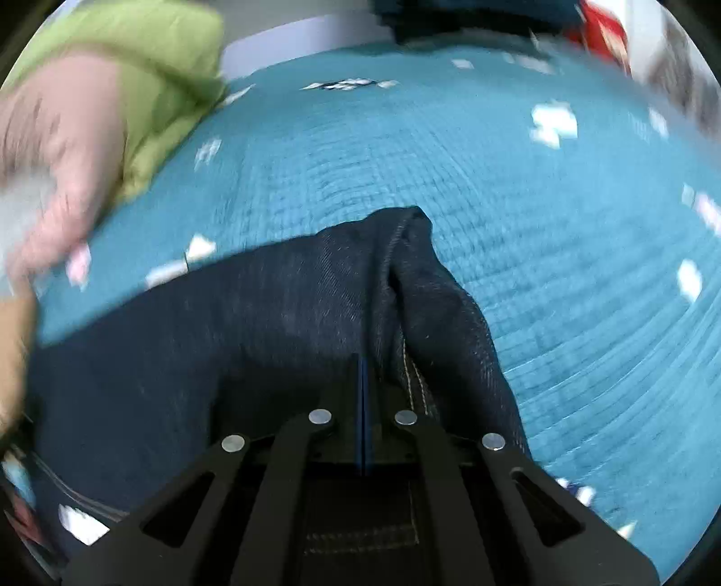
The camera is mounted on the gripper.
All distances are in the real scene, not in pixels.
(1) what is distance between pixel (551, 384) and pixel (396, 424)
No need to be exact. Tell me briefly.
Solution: As the crow flies, pixel (551, 384) to pixel (396, 424) is 4in.
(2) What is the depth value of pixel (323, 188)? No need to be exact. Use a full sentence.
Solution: Seen from the camera, pixel (323, 188) lies at a depth of 8in.
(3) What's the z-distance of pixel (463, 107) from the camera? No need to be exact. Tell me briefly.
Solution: Pixel (463, 107) has a depth from the camera of 10in.
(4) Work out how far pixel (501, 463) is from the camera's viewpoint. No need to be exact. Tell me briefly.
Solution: Pixel (501, 463) is at a depth of 2in.
